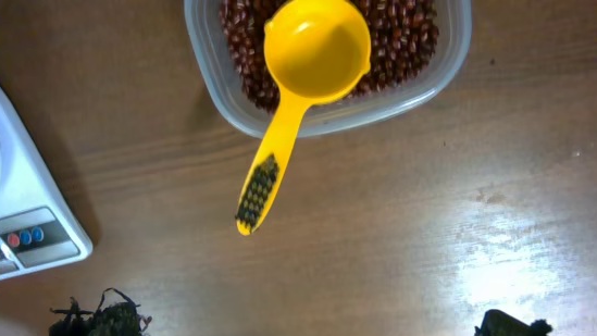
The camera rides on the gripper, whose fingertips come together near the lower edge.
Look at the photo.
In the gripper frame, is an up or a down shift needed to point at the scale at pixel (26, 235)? Down.
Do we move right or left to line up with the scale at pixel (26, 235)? Left.
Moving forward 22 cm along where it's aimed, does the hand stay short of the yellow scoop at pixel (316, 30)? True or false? False.
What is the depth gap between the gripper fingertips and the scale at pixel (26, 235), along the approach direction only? Approximately 21.3 cm.
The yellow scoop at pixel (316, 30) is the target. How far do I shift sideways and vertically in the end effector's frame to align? Right: 0.2 cm and up: 7.3 cm.
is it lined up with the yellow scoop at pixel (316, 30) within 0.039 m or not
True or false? False.
